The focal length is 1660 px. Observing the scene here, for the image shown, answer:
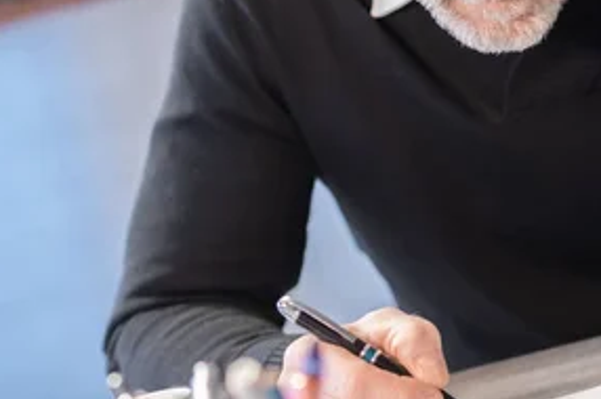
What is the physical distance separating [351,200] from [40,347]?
5.07 feet

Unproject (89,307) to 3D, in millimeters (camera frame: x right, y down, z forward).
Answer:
(-377, 193, 2982)

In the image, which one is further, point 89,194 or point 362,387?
point 89,194

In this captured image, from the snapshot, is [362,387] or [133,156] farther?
[133,156]

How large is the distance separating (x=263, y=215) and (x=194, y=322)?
0.57 ft

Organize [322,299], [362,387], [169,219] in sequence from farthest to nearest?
1. [322,299]
2. [169,219]
3. [362,387]

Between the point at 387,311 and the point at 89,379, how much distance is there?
78.7 inches

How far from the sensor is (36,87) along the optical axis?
9.49 feet

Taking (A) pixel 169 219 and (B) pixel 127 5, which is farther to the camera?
(B) pixel 127 5

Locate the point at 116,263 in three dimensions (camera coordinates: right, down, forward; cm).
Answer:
(-33, 11, 299)

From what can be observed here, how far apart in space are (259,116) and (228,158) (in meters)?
0.05

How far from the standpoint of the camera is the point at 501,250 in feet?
4.91

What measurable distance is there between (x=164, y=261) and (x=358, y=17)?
275 mm

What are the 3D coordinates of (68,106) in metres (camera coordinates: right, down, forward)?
(-0.40, -0.16, 2.89)

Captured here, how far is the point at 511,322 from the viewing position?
59.8 inches

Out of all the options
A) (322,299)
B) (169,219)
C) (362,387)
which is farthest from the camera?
(322,299)

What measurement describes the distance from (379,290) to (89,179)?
573 mm

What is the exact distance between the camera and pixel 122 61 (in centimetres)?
287

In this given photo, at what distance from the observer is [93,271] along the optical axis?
2.97 metres

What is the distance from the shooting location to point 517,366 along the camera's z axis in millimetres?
1210

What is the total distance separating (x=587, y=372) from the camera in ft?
3.66

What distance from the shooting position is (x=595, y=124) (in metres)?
1.44

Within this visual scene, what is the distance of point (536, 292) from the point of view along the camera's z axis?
58.9 inches
